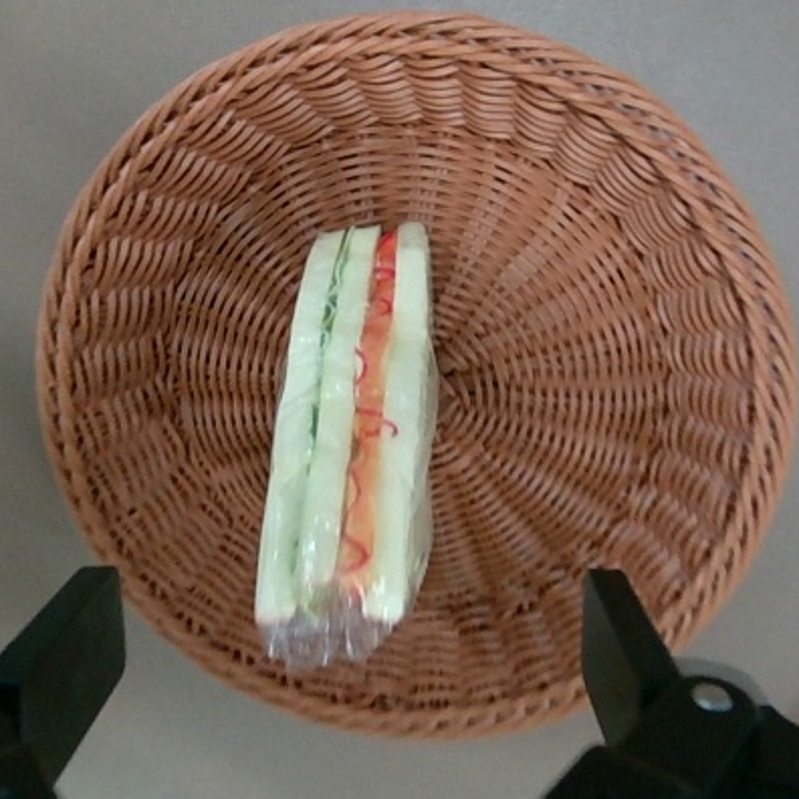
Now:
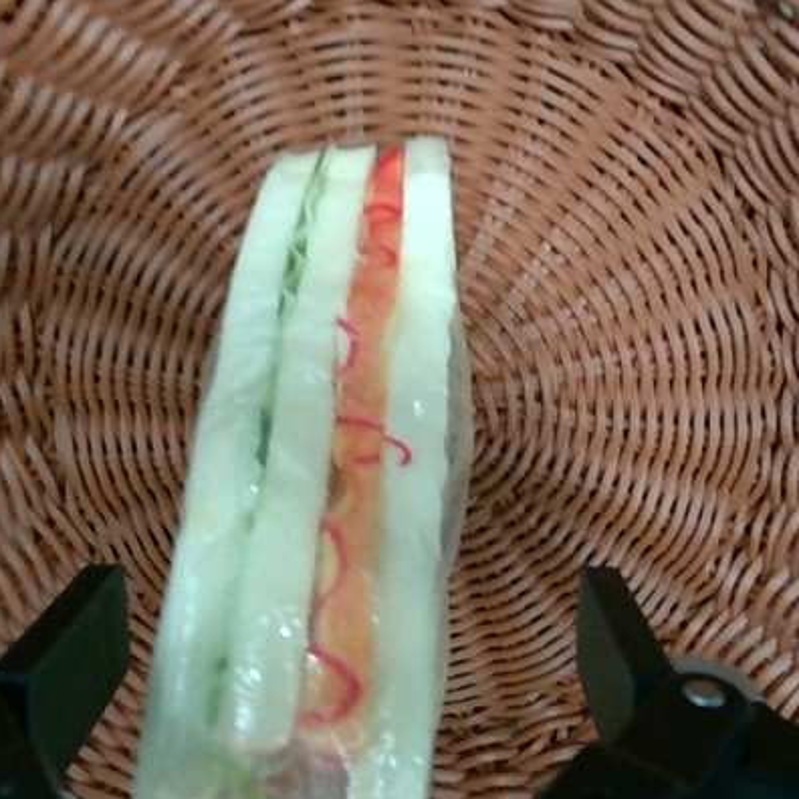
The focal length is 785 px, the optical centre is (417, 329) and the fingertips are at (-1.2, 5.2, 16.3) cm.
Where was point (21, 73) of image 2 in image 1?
[156, 195]
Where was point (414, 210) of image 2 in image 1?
[402, 275]
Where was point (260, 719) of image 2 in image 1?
[316, 569]
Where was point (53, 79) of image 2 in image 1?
[175, 194]
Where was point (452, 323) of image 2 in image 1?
[425, 350]
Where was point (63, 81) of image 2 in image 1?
[181, 194]
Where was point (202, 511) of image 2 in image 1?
[282, 464]
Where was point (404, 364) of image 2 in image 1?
[395, 375]
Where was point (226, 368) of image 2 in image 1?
[292, 380]
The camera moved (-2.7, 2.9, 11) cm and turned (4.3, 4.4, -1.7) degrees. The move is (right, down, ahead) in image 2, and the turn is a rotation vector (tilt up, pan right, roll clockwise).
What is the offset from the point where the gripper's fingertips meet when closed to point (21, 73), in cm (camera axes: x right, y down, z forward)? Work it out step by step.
Same point in image 1: (156, 195)
Lens distortion: small
With the camera's turn undone = (156, 195) rotated by (-4.3, -4.4, 1.7) degrees = (94, 243)
Shift in y = 243 − 73 = 170 px
Pixels from centre = 243 − 329 = -86 px
Depth = (focal length × move down − pixels from centre × move ahead) / shift = (785 × 2.9 − (-86) × 11) / 170 = (2276.5 − (-946)) / 170 = 3222.5 / 170 = 19.0 cm
Right of the camera = (x − centre x) × depth / focal length = (21 − 417) × 19.0 / 785 = -9.6 cm
Down from the camera = (y − centre y) × depth / focal length = (73 − 329) × 19.0 / 785 = -6.2 cm
Offset = (right, down, depth) − fingertips = (-9.6, -6.2, 19.0) − (-1.2, 5.2, 16.3) = (-8.4, -11.4, 2.7) cm
Is that point where the fingertips would close? no
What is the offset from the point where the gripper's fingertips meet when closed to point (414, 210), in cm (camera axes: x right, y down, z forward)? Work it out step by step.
Same point in image 1: (402, 275)
Lens distortion: small
With the camera's turn undone = (402, 275) rotated by (-4.3, -4.4, 1.7) degrees = (342, 333)
Shift in y = 333 − 210 = 123 px
Pixels from centre = 333 − 329 = 4 px
Depth = (focal length × move down − pixels from centre × move ahead) / shift = (785 × 2.9 − 4 × 11) / 123 = (2276.5 − 44) / 123 = 2232.5 / 123 = 18.2 cm
Right of the camera = (x − centre x) × depth / focal length = (414 − 417) × 18.2 / 785 = -0.1 cm
Down from the camera = (y − centre y) × depth / focal length = (210 − 329) × 18.2 / 785 = -2.8 cm
Offset = (right, down, depth) − fingertips = (-0.1, -2.8, 18.2) − (-1.2, 5.2, 16.3) = (1.1, -8.0, 1.9) cm
Is that point where the fingertips would close? no
